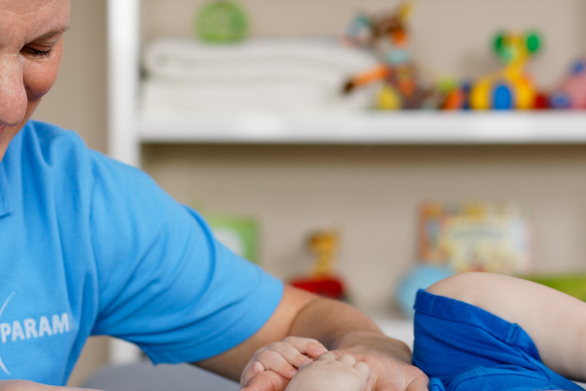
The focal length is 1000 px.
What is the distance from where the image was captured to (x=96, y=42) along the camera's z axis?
2.56 meters

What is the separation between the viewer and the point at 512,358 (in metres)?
1.12

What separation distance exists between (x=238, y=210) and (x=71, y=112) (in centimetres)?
50

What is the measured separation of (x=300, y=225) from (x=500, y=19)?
71 cm

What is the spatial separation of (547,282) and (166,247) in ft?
3.88

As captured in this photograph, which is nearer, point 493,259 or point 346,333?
point 346,333

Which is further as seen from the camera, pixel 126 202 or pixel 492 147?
pixel 492 147

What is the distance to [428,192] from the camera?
8.59 feet

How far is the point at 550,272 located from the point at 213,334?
143 cm

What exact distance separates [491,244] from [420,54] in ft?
1.65

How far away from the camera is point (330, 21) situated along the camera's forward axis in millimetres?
2585

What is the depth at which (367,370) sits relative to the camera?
44.2 inches

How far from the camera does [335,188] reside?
261 centimetres

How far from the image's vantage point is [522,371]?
1.10 meters

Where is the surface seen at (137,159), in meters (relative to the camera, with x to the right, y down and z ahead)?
(-0.35, -0.08, 2.27)

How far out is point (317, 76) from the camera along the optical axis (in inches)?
91.0

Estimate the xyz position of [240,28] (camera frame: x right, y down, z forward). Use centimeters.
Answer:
(-13, -39, 240)

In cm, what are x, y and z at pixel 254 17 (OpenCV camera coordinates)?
(-10, -45, 258)

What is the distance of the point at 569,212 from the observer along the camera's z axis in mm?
2632

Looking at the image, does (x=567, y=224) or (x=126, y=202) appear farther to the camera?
(x=567, y=224)

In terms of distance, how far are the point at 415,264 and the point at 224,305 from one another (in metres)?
1.26
